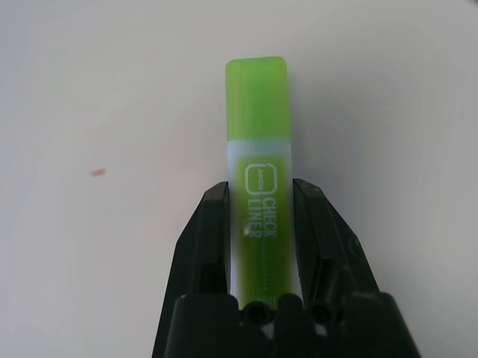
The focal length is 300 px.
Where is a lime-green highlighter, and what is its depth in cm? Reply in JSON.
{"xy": [258, 149], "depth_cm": 11.1}
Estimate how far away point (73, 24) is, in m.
0.20
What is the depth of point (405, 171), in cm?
13.0
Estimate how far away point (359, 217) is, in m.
0.13
